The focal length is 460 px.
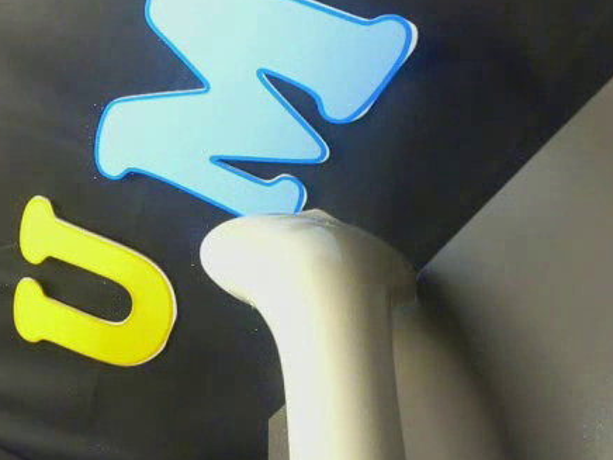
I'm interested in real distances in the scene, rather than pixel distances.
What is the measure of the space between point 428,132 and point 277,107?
0.533 feet

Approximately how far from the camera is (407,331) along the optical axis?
9.64 inches

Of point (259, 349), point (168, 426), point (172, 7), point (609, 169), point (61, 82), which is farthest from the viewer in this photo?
point (168, 426)

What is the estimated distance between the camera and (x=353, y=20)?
42.6 centimetres

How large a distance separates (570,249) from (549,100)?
35.8 centimetres

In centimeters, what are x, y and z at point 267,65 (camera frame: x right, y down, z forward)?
(-4.4, -20.2, 46.2)

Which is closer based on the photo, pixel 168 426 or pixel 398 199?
pixel 398 199

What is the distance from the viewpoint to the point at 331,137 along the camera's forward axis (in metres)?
0.495

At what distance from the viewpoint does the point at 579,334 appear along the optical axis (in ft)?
0.458

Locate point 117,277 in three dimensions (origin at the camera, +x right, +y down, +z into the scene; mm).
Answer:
(-275, 68, 628)

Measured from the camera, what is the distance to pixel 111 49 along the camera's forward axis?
1.536 ft

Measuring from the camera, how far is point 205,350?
0.678m

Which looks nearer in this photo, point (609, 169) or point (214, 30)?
point (609, 169)

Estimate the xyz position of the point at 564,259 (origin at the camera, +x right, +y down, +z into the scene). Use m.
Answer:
(0.103, 0.010, 0.165)

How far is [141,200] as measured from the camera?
56.5 centimetres

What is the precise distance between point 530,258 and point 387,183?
0.338 m

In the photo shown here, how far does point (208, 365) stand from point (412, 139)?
49.2 cm

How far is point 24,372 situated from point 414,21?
2.967 feet

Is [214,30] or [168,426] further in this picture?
[168,426]

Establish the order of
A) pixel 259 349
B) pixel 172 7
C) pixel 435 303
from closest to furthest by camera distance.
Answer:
pixel 435 303, pixel 172 7, pixel 259 349

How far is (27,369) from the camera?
73.7cm

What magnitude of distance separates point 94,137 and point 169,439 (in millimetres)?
649

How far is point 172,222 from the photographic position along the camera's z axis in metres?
0.577
